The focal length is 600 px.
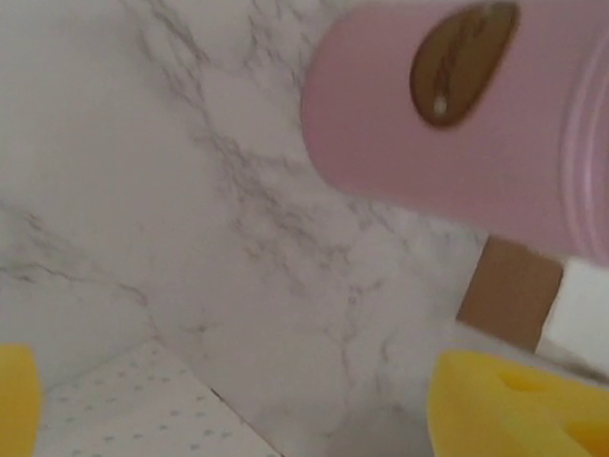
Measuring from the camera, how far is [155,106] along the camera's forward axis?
250 mm

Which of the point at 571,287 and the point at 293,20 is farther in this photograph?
the point at 571,287

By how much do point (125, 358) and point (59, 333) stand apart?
3.4 centimetres

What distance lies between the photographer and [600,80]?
7.66 inches

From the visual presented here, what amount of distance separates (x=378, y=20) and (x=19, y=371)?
24.2cm

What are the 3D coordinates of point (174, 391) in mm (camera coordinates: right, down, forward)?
(-52, 65, 236)

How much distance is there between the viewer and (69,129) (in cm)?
22.8

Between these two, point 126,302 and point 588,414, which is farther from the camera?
point 126,302

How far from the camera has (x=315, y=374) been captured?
358 millimetres

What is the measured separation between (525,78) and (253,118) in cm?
12.3

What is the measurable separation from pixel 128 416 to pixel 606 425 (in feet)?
0.61

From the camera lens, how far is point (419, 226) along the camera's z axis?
1.262 ft

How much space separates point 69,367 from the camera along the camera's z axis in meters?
0.26

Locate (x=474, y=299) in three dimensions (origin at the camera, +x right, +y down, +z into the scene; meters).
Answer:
(0.115, 0.048, 0.431)

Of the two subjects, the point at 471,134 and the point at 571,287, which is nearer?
the point at 471,134

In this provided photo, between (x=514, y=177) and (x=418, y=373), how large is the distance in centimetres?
23.3

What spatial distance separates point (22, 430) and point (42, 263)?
164 mm

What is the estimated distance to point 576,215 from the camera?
212 mm

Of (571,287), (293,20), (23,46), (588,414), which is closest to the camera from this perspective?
(588,414)

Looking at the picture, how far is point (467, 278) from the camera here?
432mm

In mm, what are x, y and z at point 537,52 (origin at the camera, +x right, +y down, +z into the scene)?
(80, -61, 213)

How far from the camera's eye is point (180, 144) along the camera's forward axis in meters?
0.26

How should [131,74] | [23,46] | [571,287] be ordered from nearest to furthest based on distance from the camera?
1. [23,46]
2. [131,74]
3. [571,287]
